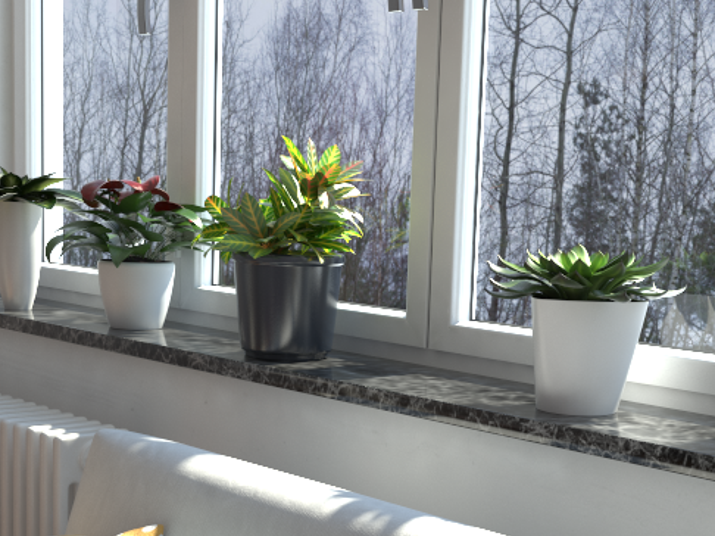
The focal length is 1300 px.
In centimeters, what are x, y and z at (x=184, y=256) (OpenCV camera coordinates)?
(-36, -2, 281)

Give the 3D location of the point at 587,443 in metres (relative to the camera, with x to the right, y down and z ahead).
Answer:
(0.30, 0.23, 1.68)

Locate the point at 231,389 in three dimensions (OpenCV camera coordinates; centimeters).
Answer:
(-22, 22, 233)

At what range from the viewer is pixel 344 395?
2045 mm

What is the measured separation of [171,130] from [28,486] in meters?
0.83

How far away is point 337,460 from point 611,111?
703mm

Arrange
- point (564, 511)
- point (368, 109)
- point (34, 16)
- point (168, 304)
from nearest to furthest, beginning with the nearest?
1. point (564, 511)
2. point (368, 109)
3. point (168, 304)
4. point (34, 16)

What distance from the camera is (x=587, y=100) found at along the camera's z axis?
6.69ft

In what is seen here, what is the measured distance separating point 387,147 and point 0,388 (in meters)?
1.14

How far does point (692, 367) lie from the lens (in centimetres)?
184

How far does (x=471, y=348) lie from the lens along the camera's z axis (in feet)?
7.15

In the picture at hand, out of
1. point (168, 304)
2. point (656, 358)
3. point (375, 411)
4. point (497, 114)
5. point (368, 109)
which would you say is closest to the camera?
point (656, 358)

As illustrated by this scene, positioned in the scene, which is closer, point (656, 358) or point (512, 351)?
point (656, 358)

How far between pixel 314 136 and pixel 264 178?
0.57ft

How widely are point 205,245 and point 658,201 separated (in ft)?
3.52

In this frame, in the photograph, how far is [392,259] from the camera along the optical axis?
2.38m

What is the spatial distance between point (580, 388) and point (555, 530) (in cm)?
20

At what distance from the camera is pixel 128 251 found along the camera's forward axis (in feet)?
8.38

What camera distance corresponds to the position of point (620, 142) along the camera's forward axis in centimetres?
199

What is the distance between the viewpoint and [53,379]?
2.80 m

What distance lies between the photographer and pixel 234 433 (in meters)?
2.32

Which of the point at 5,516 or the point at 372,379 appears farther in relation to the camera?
the point at 5,516
